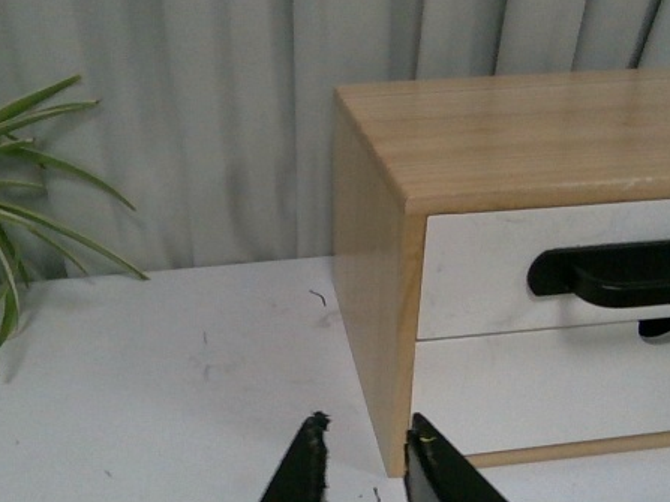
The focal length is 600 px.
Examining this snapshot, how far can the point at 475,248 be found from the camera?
0.327 meters

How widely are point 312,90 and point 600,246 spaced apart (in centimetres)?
32.9

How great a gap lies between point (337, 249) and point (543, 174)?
0.888 ft

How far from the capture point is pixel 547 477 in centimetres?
40.5

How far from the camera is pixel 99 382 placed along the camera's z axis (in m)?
0.483

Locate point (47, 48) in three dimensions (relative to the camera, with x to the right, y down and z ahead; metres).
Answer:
(-0.256, -0.180, 0.523)

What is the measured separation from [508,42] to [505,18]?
21 mm

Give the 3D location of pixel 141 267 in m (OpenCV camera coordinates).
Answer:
(-0.211, 0.018, 0.642)

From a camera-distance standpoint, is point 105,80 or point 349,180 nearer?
point 349,180

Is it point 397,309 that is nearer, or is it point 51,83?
point 397,309

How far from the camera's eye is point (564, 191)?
0.319 meters

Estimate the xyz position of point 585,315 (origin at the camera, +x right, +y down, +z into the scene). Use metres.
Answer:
(0.147, 0.038, 0.359)

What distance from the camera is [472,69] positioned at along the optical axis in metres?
0.606

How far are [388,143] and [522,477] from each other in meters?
0.241

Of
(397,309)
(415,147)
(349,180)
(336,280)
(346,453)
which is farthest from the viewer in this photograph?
(336,280)

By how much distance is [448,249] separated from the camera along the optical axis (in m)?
0.325

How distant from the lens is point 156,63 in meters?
0.548

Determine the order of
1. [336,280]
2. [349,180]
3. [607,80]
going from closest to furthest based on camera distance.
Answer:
[349,180] → [607,80] → [336,280]

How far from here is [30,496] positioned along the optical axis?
0.380 m

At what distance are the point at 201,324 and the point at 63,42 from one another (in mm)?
281

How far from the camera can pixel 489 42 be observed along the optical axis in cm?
59.9

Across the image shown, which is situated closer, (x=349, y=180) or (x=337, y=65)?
(x=349, y=180)

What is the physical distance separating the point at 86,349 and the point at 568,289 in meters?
0.404
